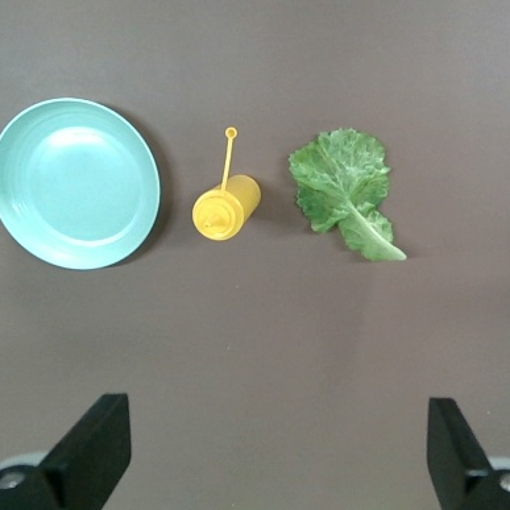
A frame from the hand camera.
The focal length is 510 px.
**The mint-green plate located at (74, 185) width?
A: 7.9 inches
B: 12.1 inches
C: 5.1 inches
D: 3.3 inches**
A

**What distance separates the mint-green plate located at (74, 185) from the camera?
A: 23.9 inches
B: 13.9 inches
C: 8.1 inches**
A

**Depth to the green lettuce leaf located at (338, 171), please.
A: 23.2 inches
B: 15.6 inches**
A

**What's the depth to the yellow squeeze bottle located at (224, 207)?
A: 18.2 inches
B: 9.6 inches**
A

